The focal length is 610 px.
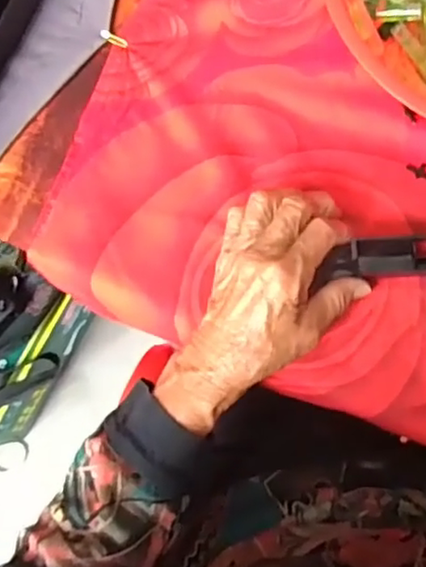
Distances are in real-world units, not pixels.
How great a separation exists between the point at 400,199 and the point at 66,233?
9.07 inches

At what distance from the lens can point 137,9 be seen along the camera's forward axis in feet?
1.445

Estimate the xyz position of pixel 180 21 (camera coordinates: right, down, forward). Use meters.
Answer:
(-0.024, -0.194, 0.435)

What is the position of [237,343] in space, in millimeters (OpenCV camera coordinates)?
(15, 33, 362)

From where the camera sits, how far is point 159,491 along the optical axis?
0.371 meters

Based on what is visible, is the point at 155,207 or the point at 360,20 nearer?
the point at 360,20

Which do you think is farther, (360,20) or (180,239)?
(180,239)

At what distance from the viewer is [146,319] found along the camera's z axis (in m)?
0.422

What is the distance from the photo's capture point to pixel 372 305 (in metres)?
0.400

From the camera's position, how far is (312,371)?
0.406 m

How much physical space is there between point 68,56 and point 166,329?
0.213 m

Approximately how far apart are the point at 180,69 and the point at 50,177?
12.0 centimetres

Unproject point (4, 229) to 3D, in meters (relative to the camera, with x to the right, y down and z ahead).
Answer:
(-0.144, -0.040, 0.441)

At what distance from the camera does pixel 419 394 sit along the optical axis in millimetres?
392

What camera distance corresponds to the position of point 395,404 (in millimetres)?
394

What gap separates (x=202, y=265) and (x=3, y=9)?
23.4 centimetres

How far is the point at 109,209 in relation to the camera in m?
0.430

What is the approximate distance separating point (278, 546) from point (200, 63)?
32.6 centimetres

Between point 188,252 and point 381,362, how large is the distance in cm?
14.7

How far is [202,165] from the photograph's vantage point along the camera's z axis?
41.9 cm
